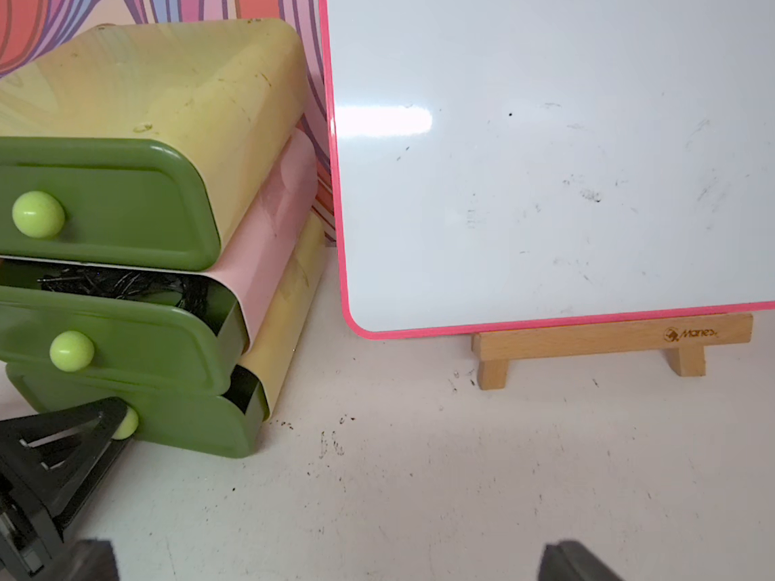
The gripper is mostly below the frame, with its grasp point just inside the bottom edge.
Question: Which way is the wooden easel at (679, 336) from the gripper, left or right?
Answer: Right

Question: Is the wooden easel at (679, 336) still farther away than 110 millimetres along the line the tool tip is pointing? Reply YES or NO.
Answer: YES

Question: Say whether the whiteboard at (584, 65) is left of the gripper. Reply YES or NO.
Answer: NO

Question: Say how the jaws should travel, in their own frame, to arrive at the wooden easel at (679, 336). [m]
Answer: Right: 0.250 metres / down: 0.077 metres / forward: 0.228 metres

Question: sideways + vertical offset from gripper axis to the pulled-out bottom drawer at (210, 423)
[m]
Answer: Left: 0.091 metres / down: 0.127 metres

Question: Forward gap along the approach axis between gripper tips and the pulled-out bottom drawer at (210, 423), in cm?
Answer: Around 19.4 centimetres

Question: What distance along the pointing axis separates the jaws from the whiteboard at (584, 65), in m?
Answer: Around 0.289 metres

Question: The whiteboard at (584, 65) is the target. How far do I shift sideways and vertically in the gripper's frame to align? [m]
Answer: Right: 0.170 metres / up: 0.088 metres

